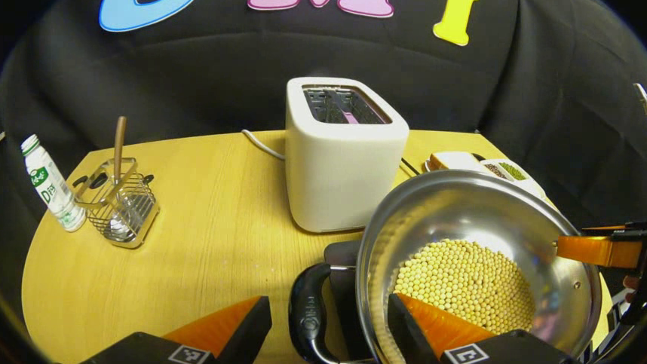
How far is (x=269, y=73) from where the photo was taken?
21.49 inches

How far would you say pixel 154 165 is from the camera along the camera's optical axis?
0.421m

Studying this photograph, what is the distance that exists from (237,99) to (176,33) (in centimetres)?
27.5

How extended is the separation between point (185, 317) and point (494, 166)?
0.601 m

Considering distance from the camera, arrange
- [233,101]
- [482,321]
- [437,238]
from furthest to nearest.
[233,101]
[437,238]
[482,321]

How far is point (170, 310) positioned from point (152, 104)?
0.564 m

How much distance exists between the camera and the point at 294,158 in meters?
0.259

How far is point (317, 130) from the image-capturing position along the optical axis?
22.0cm

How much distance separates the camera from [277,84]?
1.875ft

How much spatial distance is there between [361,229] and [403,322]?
0.233 meters

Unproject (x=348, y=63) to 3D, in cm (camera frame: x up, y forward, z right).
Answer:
(35.4, 57.0, 6.2)

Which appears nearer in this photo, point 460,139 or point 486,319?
point 486,319

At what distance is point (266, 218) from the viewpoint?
33.9 cm

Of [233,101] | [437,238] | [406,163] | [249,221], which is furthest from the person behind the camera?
[233,101]

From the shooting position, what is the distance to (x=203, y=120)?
1.923 ft

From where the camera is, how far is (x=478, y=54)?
1.929 ft

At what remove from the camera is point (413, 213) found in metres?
0.229

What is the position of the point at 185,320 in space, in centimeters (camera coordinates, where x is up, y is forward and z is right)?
(-17.5, 19.9, -15.9)

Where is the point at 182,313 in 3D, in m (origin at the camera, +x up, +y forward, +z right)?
(-0.168, 0.206, -0.166)

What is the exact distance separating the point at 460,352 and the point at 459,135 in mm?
692

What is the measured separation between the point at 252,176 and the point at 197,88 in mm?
340

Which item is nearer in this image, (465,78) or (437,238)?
(437,238)

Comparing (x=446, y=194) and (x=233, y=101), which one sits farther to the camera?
(x=233, y=101)
